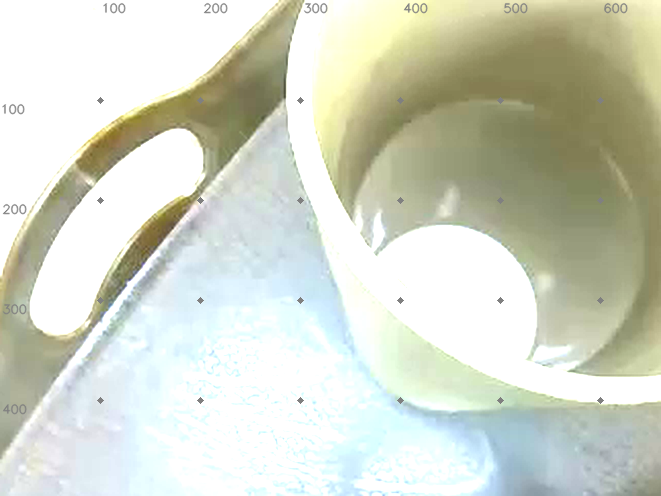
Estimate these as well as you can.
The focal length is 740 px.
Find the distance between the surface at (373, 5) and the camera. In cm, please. The depth of the surface at (373, 5) is 12.7 centimeters.
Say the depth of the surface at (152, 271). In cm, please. The surface at (152, 271) is at a depth of 25.9 centimeters.
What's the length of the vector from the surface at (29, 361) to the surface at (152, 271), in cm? distance from the surface at (29, 361) to the surface at (152, 271) is roughly 5.4 centimeters
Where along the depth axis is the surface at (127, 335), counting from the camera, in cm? The camera depth at the surface at (127, 335) is 25.3 centimeters.
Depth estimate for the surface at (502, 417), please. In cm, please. The range from the camera to the surface at (502, 417) is 24.4 centimeters.
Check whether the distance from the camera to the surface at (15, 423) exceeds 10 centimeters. Yes.
